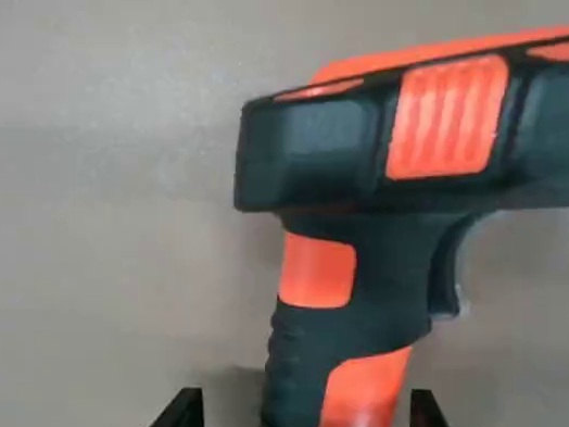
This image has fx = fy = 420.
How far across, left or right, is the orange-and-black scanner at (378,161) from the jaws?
Right: 19 mm.
